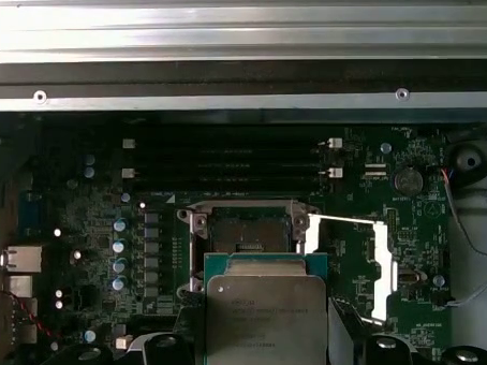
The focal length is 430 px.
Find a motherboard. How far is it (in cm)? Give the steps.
Pixel: (128, 202)
Edges: (18, 235), (446, 241)
Size in the image = sqrt((446 - 18)**2 + (241 - 235)**2) = 428 px
Actual size ~ 30.4 cm
Distance = focal length * actual size / size in the image = 430 * 30.4 / 428 = 30.5 cm
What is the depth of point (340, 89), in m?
0.16
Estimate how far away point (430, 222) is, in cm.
30.3
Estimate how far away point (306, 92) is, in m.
0.16
